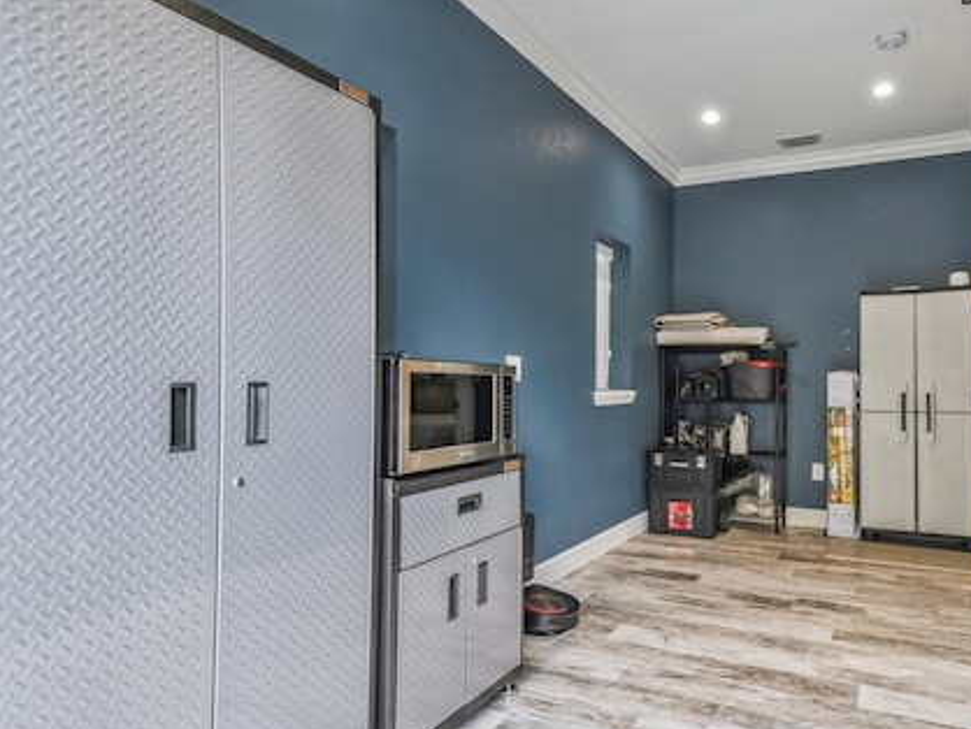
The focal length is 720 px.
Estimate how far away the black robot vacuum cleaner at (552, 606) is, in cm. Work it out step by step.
Edges: (523, 610), (580, 610)
Real size: about 24.5 cm
Apparent size = 580 - 523 = 57 px
Depth = focal length * real size / apparent size = 720 * 24.5 / 57 = 309.5 cm
